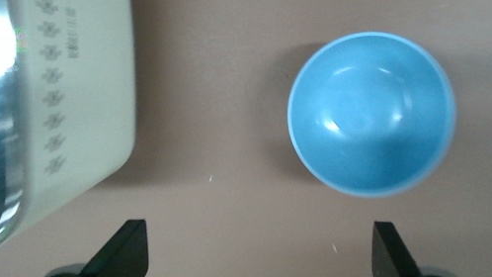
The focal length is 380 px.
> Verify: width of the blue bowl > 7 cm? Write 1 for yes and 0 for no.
1
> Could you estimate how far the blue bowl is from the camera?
35.2 cm
